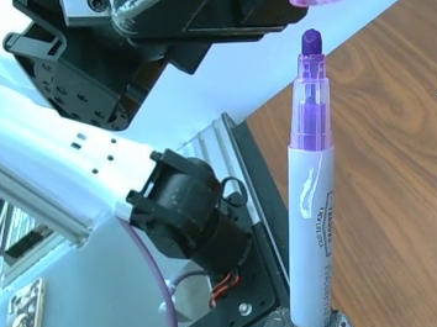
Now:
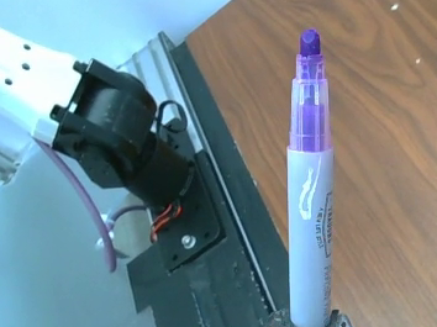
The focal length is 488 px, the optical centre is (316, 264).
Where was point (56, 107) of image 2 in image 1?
[131, 192]
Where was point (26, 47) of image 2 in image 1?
[113, 141]
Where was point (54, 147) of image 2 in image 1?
[131, 223]
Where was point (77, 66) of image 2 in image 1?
[153, 155]
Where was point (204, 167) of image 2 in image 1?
[261, 238]
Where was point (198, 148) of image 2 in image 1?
[255, 220]
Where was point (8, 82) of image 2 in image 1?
[94, 171]
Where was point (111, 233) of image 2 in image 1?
[173, 297]
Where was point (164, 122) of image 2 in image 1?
[225, 196]
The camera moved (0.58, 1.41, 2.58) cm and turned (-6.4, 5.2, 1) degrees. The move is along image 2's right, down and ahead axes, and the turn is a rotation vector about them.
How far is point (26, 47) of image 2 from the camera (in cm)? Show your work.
In image 1: (113, 141)
Lens distortion: small
With the camera's turn undone = (113, 141) rotated by (6.4, -5.2, -1) degrees = (47, 78)
Disparity in y = 78 - 47 = 31 px
Pixels from centre = 78 - 264 = -186 px
Depth = (focal length × move down - pixels from centre × move ahead) / disparity = (488 × 1.41 - (-186) × 2.58) / 31 = (688.08 - (-479.88)) / 31 = 1167.96 / 31 = 37.7 cm
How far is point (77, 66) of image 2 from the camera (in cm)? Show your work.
In image 1: (153, 155)
Lens distortion: small
With the camera's turn undone = (153, 155) rotated by (6.4, -5.2, -1) degrees = (93, 94)
Disparity in y = 94 - 66 = 28 px
Pixels from centre = 94 - 264 = -170 px
Depth = (focal length × move down - pixels from centre × move ahead) / disparity = (488 × 1.41 - (-170) × 2.58) / 28 = (688.08 - (-438.6)) / 28 = 1126.68 / 28 = 40.2 cm
